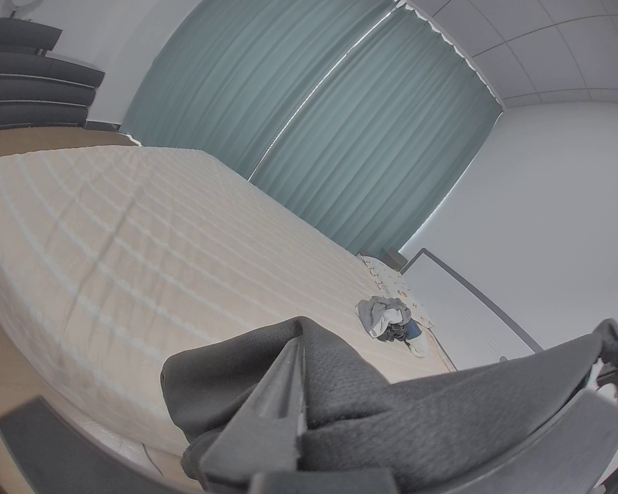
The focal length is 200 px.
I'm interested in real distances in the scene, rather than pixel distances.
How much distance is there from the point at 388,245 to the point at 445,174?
3.280ft

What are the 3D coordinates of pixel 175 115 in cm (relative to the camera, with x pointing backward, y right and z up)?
(-146.9, -131.4, 127.0)

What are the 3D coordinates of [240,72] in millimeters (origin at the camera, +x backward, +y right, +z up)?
(-1355, -626, 1572)

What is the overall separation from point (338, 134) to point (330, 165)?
292mm

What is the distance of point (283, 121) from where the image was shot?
5.112 ft

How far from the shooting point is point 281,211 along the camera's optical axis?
1.34 meters

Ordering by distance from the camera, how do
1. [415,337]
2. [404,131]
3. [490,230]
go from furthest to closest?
1. [404,131]
2. [490,230]
3. [415,337]

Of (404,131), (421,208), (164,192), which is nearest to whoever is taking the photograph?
(164,192)

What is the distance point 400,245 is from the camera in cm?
207.0

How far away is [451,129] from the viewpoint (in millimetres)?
1561

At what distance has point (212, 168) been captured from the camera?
1.09 m

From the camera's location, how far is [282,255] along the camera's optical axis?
793 mm

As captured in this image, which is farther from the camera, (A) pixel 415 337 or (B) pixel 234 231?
(A) pixel 415 337

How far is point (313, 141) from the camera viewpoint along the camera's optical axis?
5.376 feet

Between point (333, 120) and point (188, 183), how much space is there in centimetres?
140.5

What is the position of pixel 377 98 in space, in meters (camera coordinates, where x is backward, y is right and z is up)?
(-1.473, 0.626, 1.361)

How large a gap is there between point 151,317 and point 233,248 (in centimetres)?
34.8

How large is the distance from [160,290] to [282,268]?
431 mm

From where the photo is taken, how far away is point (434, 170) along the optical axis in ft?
5.70

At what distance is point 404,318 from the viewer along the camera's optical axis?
73.8 cm

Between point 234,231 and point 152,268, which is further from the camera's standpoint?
point 234,231

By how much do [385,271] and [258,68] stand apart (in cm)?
209.1

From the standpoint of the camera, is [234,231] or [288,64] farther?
[288,64]
